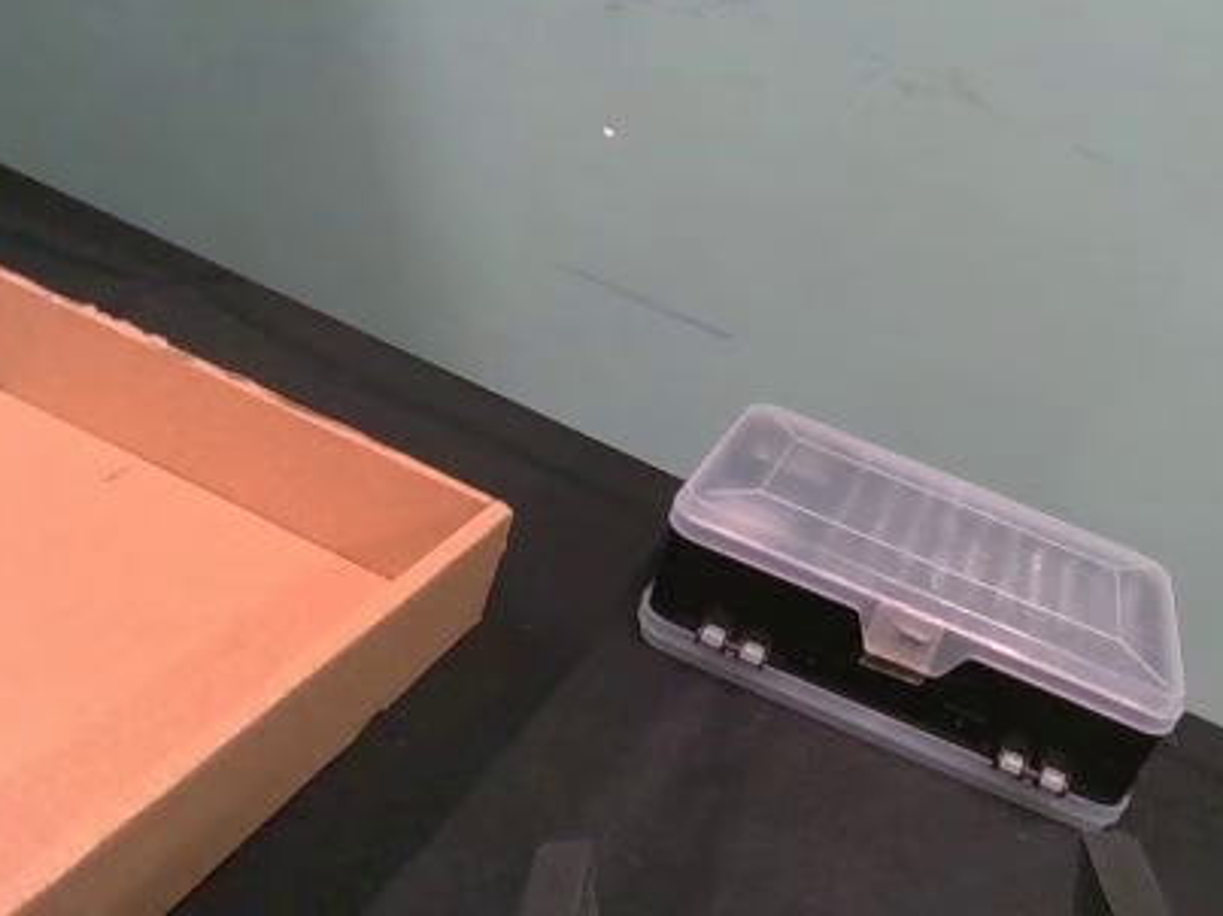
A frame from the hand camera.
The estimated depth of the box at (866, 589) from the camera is 13.2 inches.
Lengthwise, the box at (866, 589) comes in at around 5.9 inches.
